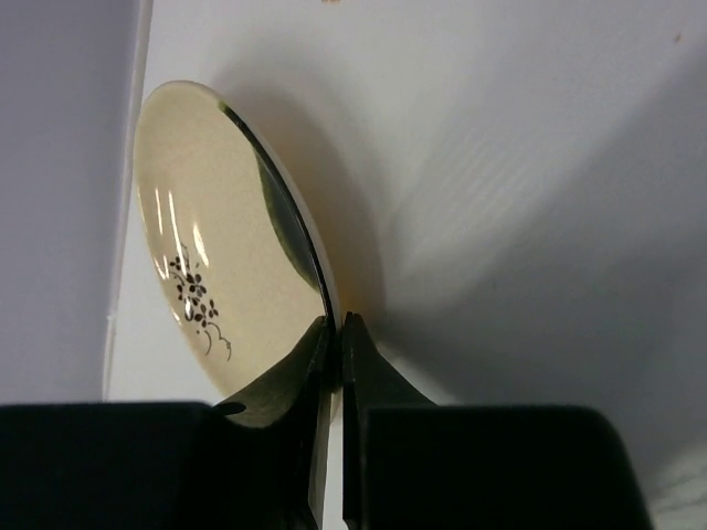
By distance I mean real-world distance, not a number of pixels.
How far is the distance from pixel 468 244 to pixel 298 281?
0.241 feet

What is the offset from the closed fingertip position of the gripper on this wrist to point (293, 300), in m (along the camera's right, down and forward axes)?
(-0.019, -0.007, 0.018)

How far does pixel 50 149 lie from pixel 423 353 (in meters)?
0.290

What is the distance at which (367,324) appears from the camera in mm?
142

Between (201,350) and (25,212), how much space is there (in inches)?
7.81

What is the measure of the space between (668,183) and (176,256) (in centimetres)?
20.9

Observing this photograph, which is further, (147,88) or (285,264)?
(147,88)

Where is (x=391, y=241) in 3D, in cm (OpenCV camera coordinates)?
(1.0, -0.8, 12.6)

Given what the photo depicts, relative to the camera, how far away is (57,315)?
1.398 feet

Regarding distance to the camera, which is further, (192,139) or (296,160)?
(192,139)

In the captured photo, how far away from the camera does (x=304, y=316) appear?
16.3 cm

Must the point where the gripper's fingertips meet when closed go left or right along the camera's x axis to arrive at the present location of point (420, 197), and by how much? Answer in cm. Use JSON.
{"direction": "right", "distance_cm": 2.2}

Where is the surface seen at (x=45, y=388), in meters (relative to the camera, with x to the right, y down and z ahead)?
(-0.377, 0.146, 0.525)

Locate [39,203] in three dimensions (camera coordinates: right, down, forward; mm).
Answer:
(-229, -47, 312)

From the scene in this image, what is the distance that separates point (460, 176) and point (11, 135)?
289mm

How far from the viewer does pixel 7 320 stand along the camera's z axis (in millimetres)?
392

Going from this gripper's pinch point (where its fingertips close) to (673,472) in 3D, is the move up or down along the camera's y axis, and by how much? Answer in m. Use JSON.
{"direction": "down", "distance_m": 0.021}

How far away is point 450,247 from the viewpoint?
11.1 centimetres

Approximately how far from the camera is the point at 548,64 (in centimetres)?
8.4

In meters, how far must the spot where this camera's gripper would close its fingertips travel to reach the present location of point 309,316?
0.016

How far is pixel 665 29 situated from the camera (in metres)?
0.070

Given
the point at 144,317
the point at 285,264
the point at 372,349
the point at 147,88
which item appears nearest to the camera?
the point at 372,349

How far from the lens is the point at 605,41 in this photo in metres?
0.076

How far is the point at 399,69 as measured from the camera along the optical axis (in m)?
0.110

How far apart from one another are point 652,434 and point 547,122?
0.065 metres

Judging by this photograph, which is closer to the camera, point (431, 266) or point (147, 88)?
point (431, 266)

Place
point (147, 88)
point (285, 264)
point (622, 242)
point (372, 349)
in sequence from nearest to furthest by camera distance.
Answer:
point (622, 242)
point (372, 349)
point (285, 264)
point (147, 88)
